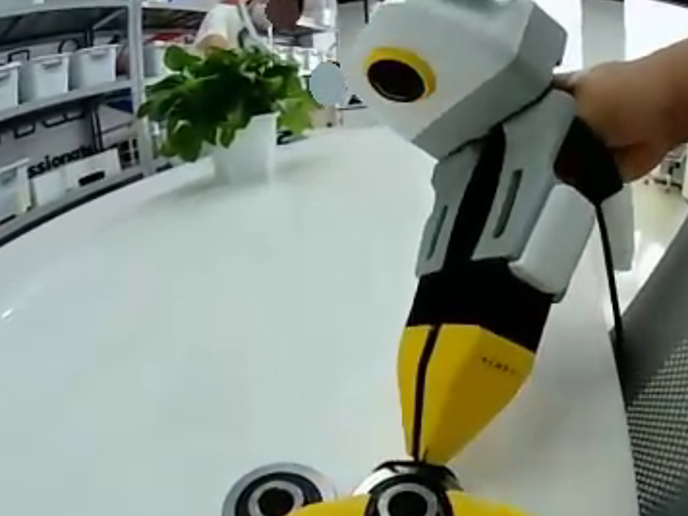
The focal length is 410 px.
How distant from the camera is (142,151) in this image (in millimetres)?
2338

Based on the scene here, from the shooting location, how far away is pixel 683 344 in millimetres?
159

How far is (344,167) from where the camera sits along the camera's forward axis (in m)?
0.82

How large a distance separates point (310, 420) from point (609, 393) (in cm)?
15.1

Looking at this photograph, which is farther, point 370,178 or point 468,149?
point 370,178

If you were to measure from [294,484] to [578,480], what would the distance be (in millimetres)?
112

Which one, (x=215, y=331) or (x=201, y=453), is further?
(x=215, y=331)

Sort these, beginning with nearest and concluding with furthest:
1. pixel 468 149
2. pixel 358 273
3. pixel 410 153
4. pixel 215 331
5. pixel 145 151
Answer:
pixel 468 149, pixel 215 331, pixel 358 273, pixel 410 153, pixel 145 151

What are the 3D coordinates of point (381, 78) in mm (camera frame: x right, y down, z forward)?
(12, -68, 145)

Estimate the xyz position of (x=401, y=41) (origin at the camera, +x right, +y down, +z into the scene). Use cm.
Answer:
(1.6, -7.7, 12.9)

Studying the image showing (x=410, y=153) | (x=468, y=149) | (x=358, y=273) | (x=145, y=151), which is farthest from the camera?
(x=145, y=151)

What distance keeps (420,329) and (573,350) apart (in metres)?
0.12

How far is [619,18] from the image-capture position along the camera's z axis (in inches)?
158.74

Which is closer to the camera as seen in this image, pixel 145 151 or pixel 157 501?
pixel 157 501

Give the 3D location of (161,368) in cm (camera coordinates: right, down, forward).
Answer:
(-11.9, 6.5, 23.7)

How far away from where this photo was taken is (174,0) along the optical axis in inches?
114.48

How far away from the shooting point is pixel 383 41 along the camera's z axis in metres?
0.13

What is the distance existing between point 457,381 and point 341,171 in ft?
2.32

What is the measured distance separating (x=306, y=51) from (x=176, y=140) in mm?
3749

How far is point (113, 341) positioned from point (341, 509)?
255 millimetres

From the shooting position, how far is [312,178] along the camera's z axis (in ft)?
2.43

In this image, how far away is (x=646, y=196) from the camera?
352.9 centimetres

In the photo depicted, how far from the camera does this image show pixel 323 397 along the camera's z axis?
19.8cm
